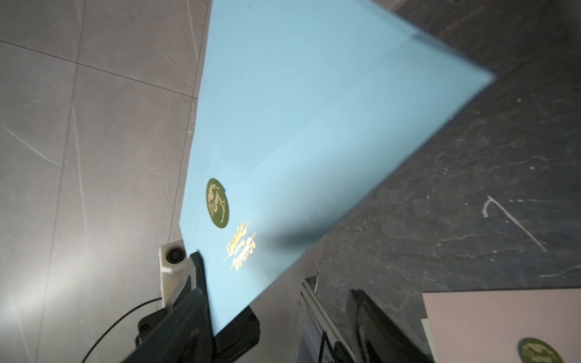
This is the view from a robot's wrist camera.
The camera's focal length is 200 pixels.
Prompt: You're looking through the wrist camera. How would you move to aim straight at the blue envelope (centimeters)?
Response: right by 1.3 centimetres, then up by 8.4 centimetres

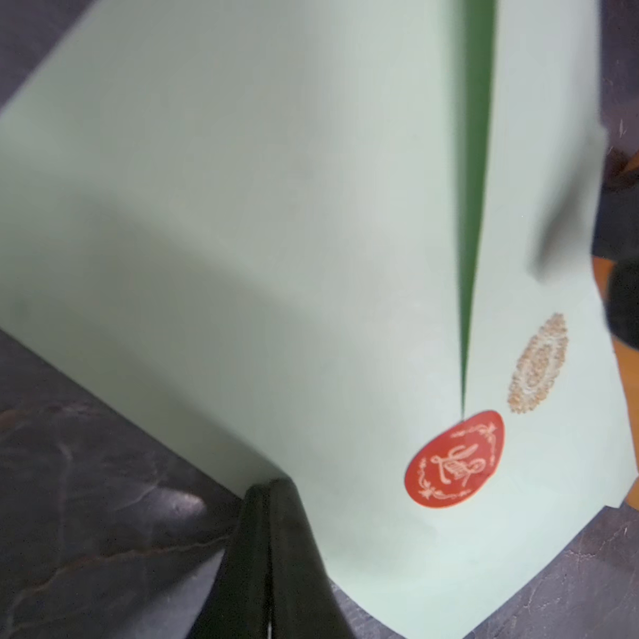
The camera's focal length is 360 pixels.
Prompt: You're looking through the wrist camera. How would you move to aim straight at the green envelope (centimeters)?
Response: left by 0.7 centimetres, then up by 7.1 centimetres

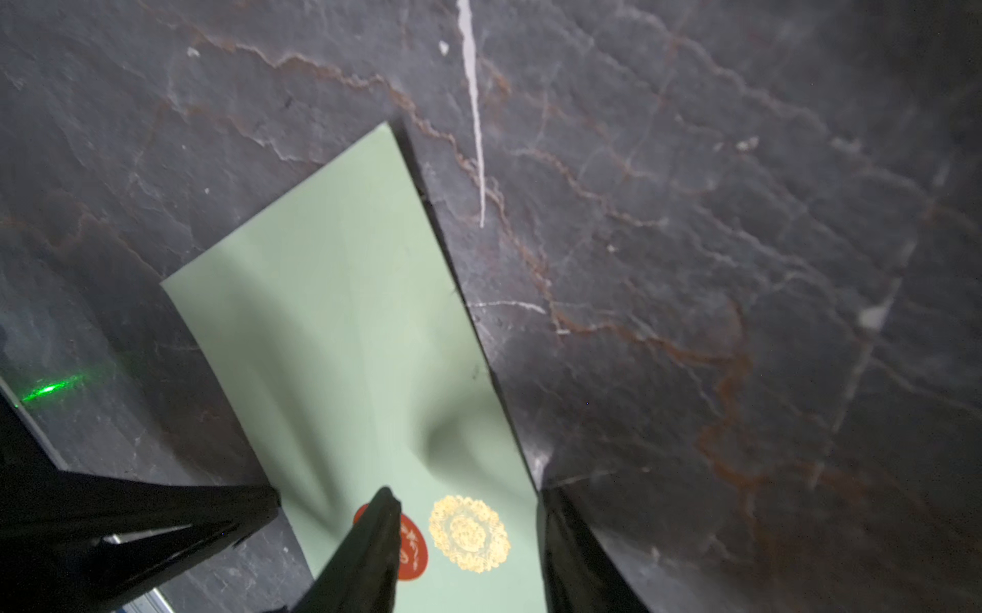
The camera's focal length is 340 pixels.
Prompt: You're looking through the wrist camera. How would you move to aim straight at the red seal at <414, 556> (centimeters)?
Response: left by 2.1 centimetres, then down by 3.5 centimetres

